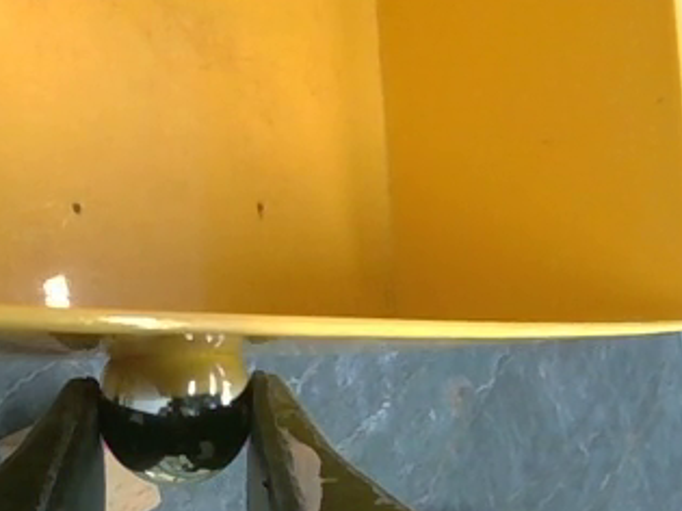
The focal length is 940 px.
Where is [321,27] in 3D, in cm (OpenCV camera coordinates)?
(-0.6, -5.4, 22.5)

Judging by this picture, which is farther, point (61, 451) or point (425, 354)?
point (425, 354)

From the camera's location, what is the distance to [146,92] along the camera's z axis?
18.1 centimetres

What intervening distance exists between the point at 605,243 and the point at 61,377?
158 millimetres

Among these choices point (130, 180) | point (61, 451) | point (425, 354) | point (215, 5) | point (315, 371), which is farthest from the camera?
point (425, 354)

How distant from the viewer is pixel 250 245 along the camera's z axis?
196 millimetres

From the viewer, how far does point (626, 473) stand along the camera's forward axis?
0.558 metres

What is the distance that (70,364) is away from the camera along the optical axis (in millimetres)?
274

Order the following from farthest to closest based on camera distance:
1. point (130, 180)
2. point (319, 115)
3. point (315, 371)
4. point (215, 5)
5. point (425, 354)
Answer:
1. point (425, 354)
2. point (315, 371)
3. point (319, 115)
4. point (215, 5)
5. point (130, 180)

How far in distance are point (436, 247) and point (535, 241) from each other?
24mm

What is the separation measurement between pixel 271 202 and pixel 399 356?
0.693 ft

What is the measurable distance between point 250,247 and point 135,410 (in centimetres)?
8.0

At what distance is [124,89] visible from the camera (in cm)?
17.7

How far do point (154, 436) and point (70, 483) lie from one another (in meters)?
0.025

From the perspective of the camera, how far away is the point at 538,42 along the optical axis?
21.7 cm

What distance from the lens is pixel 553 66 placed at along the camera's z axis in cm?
21.4

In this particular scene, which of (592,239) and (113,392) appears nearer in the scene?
(113,392)

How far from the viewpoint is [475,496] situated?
0.436m

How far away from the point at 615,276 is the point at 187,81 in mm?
96

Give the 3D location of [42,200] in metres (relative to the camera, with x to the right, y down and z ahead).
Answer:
(-0.053, -0.010, 0.159)

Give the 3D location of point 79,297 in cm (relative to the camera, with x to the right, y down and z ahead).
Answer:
(-4.7, 0.7, 16.2)

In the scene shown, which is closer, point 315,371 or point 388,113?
point 388,113

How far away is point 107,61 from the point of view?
0.174 metres
